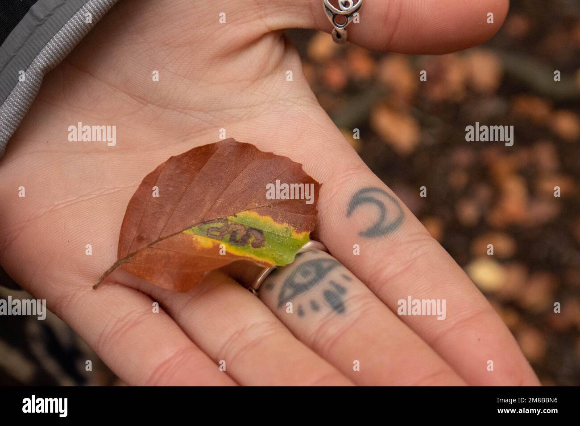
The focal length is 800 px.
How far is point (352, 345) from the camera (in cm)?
17.2
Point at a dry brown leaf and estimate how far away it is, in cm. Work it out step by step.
Pixel: (213, 215)
Edge pixels: (95, 286), (318, 183)
Span in pixels = √((318 − 95)² + (286 − 183)²) = 246 px
Real span ≈ 5.7 cm
Depth = focal length × real span ÷ span in pixels = 800 × 5.7 ÷ 246 = 18.5 cm
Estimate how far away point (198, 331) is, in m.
0.178
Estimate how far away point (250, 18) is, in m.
0.211
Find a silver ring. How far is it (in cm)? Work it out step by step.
Pixel: (272, 269)
Edge pixels: (247, 288), (321, 242)
Span in pixels = √((321 − 247)² + (288 − 242)²) = 87 px
Real span ≈ 2.0 cm
Depth = focal length × real span ÷ span in pixels = 800 × 2.0 ÷ 87 = 18.4 cm
